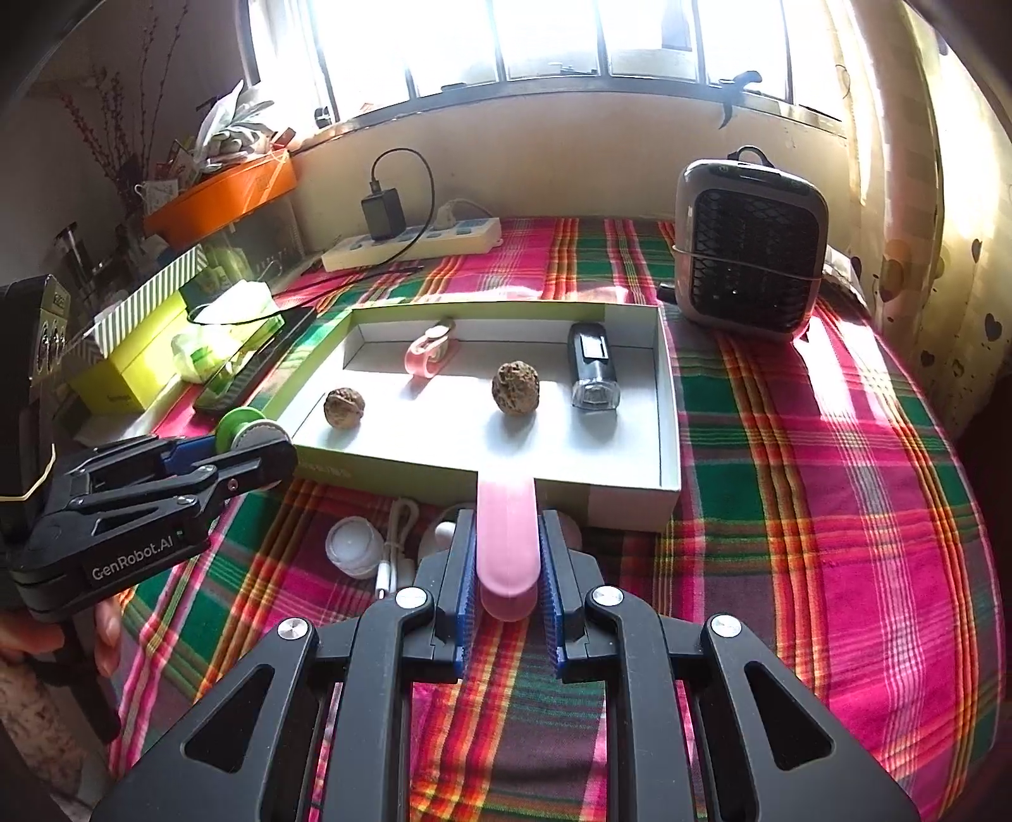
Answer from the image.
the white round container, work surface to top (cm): 1.7
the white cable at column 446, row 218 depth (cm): 45.1
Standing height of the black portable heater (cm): 13.0
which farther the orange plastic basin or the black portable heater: orange plastic basin
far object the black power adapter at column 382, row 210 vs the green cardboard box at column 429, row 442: black power adapter
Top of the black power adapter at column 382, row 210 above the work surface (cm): 9.0
